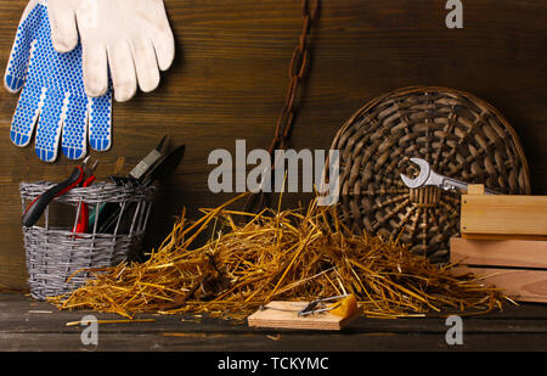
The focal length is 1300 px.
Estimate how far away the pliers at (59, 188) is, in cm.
159.7
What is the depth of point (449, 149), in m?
1.702
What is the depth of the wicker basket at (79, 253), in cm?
162.1
